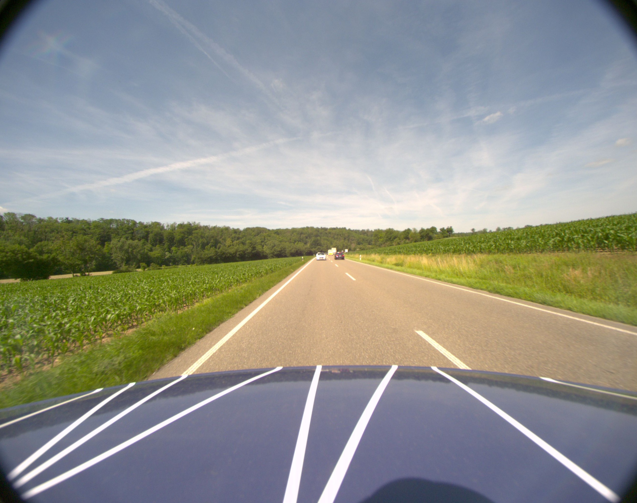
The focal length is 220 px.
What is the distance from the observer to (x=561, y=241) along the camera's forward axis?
450 inches

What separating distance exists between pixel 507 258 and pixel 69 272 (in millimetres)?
99135

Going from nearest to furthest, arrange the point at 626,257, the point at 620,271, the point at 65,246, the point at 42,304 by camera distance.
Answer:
the point at 620,271 < the point at 626,257 < the point at 42,304 < the point at 65,246

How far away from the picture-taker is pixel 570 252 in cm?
1048

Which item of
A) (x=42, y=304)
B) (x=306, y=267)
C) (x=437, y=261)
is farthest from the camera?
(x=306, y=267)

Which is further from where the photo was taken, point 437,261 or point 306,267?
point 306,267

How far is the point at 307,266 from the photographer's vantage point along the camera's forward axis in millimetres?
24713

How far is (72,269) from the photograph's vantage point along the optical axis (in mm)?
65702

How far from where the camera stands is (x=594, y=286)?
695 centimetres

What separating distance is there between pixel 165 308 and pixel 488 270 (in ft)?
47.4

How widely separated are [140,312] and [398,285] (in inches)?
402

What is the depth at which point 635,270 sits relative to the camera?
270 inches

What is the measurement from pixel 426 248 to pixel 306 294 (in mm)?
21335

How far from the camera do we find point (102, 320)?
6679 millimetres

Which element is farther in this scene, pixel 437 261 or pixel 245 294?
pixel 437 261

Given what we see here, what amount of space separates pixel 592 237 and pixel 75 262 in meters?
99.6

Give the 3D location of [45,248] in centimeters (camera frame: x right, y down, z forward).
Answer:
(-7838, -152, 6399)

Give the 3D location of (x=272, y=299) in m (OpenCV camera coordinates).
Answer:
(-1.75, 1.65, 8.20)

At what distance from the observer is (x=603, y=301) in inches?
248

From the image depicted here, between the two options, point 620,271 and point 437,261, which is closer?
point 620,271

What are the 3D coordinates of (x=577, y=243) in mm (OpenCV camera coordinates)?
(12642, -537, 10982)

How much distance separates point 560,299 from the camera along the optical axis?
7.28 m

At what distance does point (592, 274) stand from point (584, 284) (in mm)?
486
